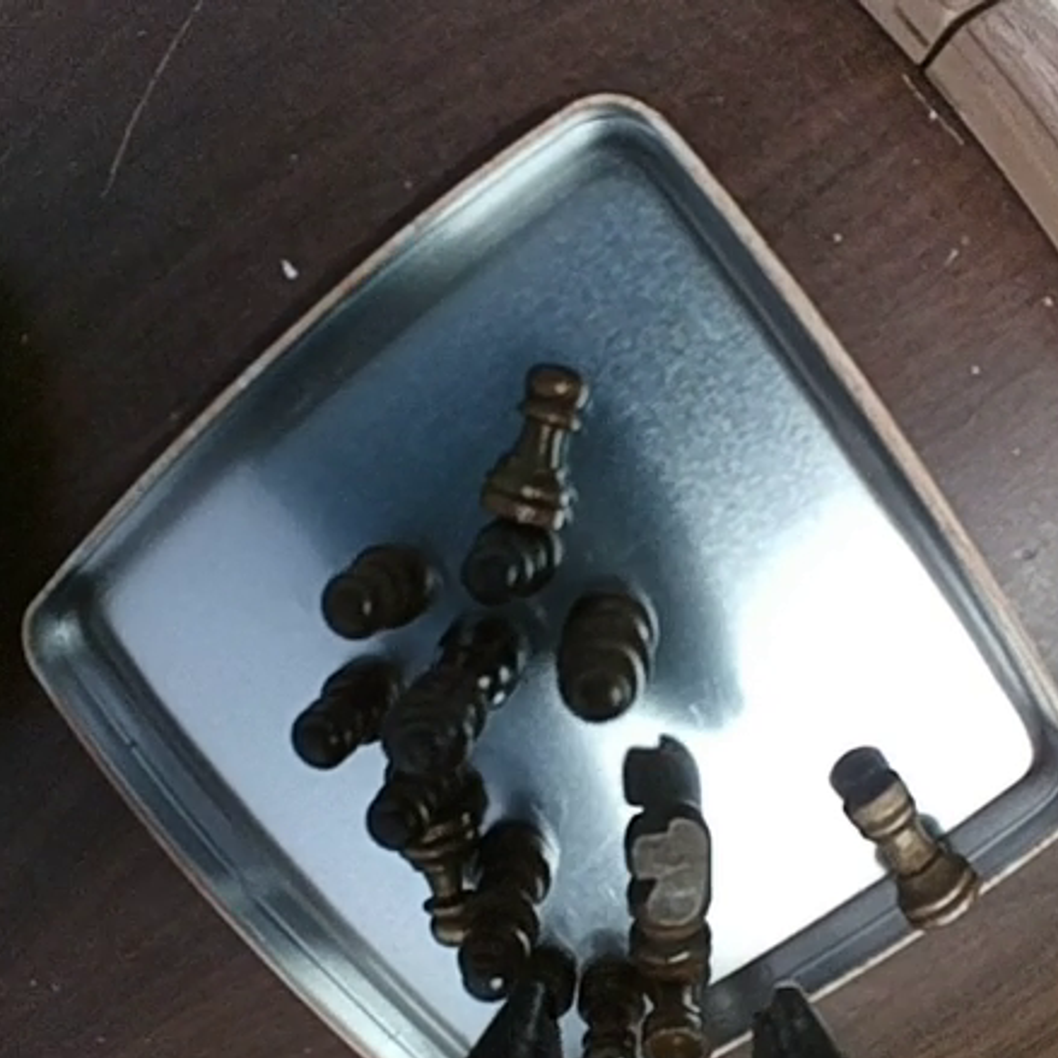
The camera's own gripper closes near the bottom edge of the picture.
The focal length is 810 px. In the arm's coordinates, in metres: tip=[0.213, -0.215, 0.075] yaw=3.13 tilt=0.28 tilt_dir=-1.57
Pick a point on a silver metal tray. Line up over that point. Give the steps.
Silver metal tray: at (820, 579)
Going straight down, the gripper lands at: (658, 855)
Error right in the image ≈ 0.029 m
Error up in the image ≈ 0.048 m
Image right, in the arm's axes = (cos(yaw), sin(yaw)) = (cos(3.13), sin(3.13)) = (-1.000, 0.012)
Image up, in the arm's axes = (-sin(yaw), cos(yaw)) = (-0.012, -1.000)
Move = error right × image right + error up × image up = 0.029 × (-1.000, 0.012) + 0.048 × (-0.012, -1.000) = (-0.030, -0.048) m
Target = tip + move = (0.213, -0.215) + (-0.030, -0.048) = (0.183, -0.263) m
Distance to move = √((-0.030)² + (-0.048)²) = 0.057 m
Already lined up (within 0.02 m)? 0.057 ≥ 0.02, so no
